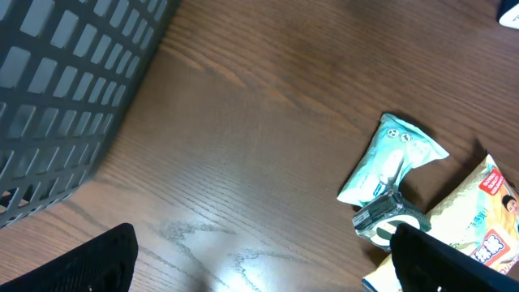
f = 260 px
gripper lateral delta to the teal packet located at (402,149) (centimeters): right by 17
gripper lateral delta to the large orange snack bag located at (474,216) (centimeters): right by 24
jaw tips to the teal packet located at (402,149) forward along the approach axis (centimeters): 21
